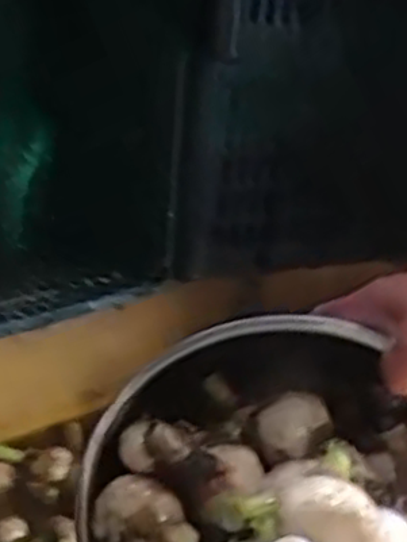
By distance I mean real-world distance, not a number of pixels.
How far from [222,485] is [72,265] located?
388 millimetres

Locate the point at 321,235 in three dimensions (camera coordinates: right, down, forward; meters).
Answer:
(0.129, -0.038, 0.997)

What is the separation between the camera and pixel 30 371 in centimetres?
101.1

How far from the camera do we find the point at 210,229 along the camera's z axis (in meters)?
0.929

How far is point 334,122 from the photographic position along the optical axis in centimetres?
94.3

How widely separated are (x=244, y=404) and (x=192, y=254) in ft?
1.110

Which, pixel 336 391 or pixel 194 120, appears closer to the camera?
pixel 336 391

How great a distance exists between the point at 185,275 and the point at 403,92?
0.987ft

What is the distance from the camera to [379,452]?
58.2 centimetres

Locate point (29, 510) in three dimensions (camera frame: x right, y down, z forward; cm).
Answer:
(-18.4, 25.3, 92.1)

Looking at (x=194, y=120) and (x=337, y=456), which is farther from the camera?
(x=194, y=120)

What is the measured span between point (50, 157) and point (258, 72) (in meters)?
0.219

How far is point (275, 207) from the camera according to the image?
0.953m

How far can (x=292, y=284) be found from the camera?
1120 mm

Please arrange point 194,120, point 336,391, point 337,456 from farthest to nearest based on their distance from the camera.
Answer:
point 194,120 → point 336,391 → point 337,456

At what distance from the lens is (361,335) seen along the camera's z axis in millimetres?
533

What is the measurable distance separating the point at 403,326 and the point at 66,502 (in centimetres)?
54.0

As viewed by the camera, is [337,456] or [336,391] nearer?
[337,456]

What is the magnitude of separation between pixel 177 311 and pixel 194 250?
17.3 centimetres

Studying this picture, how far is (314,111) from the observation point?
92.2 centimetres

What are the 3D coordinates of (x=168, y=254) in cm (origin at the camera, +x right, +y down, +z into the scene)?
(-3.6, -1.6, 91.3)

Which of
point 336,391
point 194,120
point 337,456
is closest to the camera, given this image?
point 337,456

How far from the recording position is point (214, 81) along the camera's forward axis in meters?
0.836
